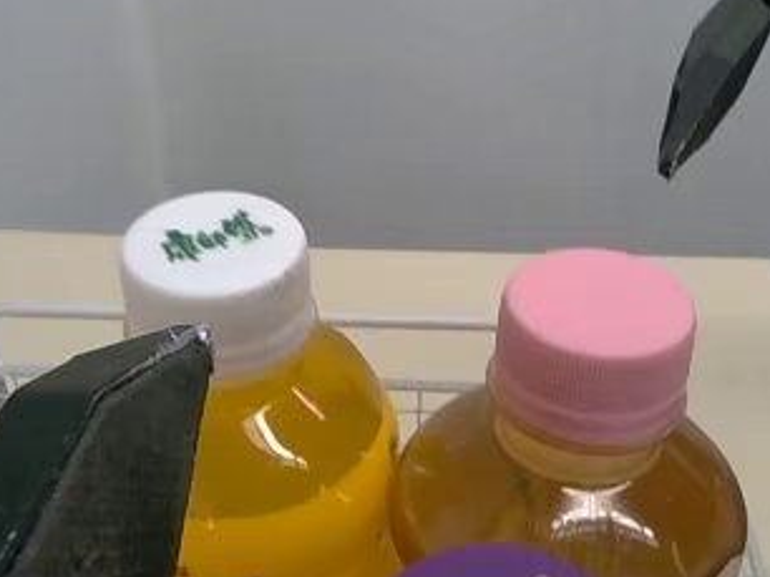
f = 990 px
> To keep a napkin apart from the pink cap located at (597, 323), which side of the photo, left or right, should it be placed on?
left
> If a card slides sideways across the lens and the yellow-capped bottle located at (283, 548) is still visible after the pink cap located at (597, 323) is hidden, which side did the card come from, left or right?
right
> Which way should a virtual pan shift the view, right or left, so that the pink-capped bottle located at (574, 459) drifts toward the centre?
right
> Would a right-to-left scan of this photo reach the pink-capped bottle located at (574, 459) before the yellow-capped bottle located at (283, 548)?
yes
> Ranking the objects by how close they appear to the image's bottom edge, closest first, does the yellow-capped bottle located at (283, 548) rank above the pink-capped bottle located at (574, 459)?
yes
